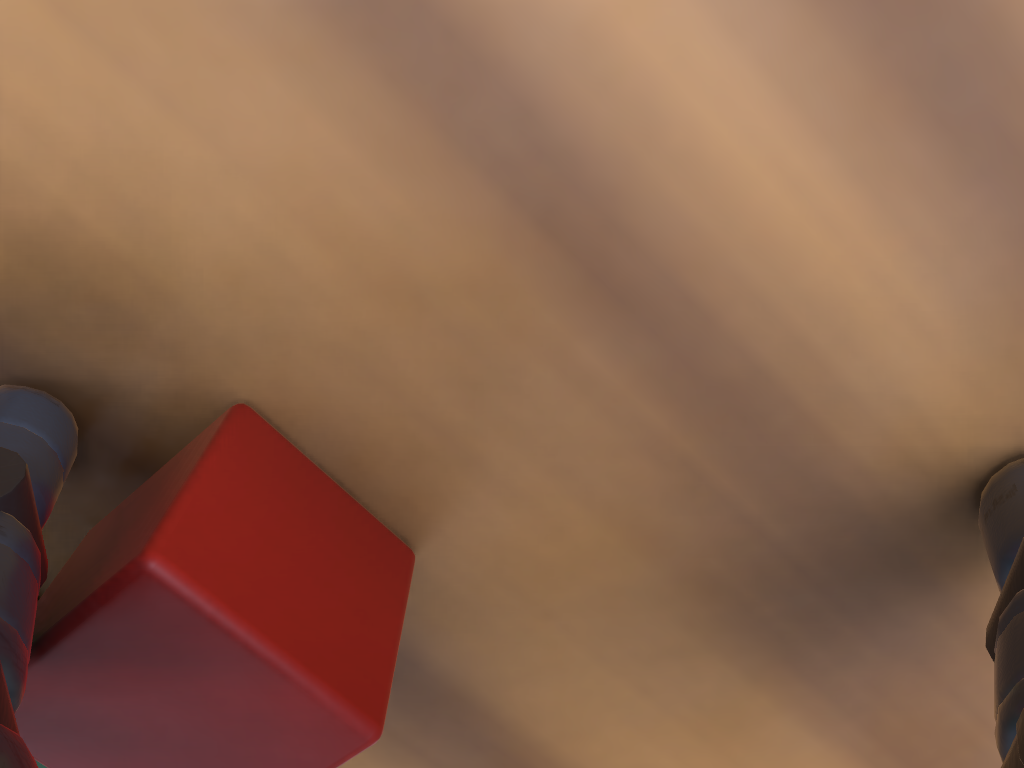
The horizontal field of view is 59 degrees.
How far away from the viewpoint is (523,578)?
14.8cm

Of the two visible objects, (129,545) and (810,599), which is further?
(810,599)

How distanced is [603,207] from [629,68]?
0.058 feet

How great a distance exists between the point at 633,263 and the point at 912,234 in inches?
1.45

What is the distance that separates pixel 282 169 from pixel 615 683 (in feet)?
0.333

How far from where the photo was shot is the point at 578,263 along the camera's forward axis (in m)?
0.123

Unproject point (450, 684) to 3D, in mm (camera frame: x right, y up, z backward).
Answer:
(-11, -53, -159)

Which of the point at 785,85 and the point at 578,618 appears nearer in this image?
the point at 785,85

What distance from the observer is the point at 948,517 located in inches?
5.53

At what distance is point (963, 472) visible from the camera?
137mm

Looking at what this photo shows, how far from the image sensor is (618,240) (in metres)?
0.121

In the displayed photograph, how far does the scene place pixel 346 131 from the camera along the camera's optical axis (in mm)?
116

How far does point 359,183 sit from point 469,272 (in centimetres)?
1.9

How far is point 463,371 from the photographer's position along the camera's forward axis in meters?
0.131

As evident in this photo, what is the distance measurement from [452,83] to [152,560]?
0.219 ft

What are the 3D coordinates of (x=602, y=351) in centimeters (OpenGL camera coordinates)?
(1.3, 0.5, -12.9)

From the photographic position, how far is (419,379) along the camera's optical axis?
132 mm

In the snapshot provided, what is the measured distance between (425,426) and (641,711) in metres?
0.068

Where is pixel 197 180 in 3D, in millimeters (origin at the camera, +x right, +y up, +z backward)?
(-41, 27, -119)

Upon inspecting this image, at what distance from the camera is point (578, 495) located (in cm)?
14.0

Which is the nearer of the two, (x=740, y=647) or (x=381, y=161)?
(x=381, y=161)
